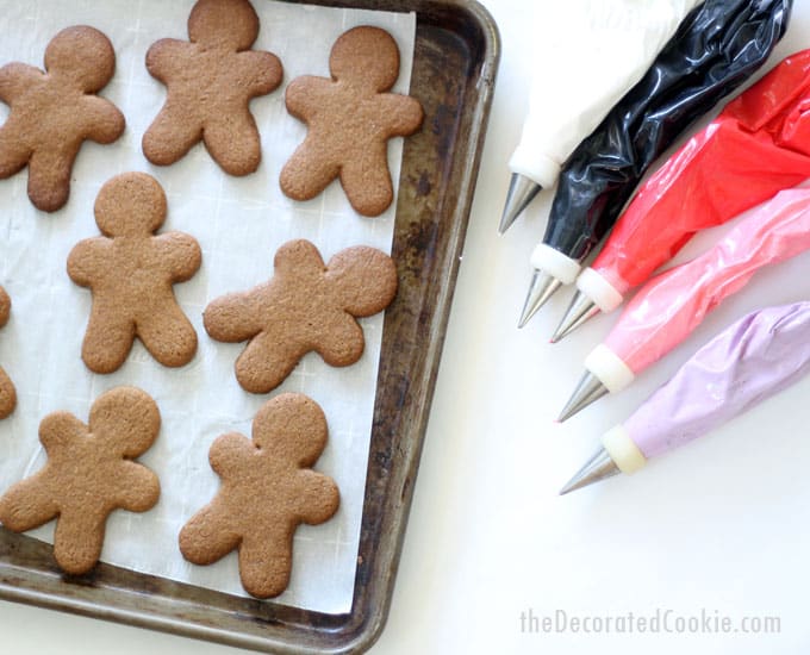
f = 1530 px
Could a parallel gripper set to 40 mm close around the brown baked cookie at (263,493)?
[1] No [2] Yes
1
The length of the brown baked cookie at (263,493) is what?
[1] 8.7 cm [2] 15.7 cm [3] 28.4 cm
1
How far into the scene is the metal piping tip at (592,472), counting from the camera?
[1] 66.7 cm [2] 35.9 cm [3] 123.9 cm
1
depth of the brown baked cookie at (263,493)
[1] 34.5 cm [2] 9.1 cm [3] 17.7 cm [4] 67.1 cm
4
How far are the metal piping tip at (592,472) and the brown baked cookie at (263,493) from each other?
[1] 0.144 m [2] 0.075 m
1
